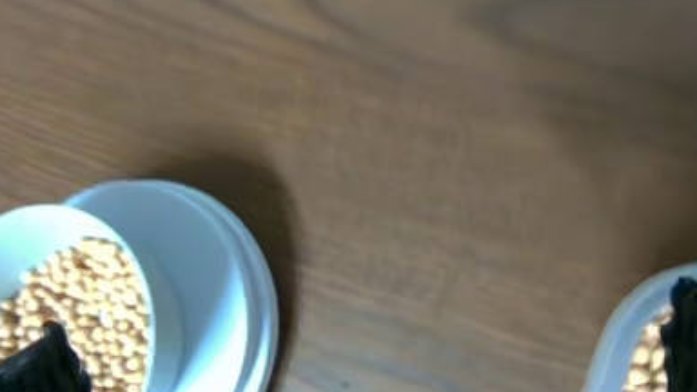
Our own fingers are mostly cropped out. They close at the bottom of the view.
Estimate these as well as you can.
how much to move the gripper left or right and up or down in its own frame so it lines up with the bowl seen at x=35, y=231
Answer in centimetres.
15 left and 7 down
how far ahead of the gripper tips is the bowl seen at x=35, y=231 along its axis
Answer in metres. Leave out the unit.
0.16
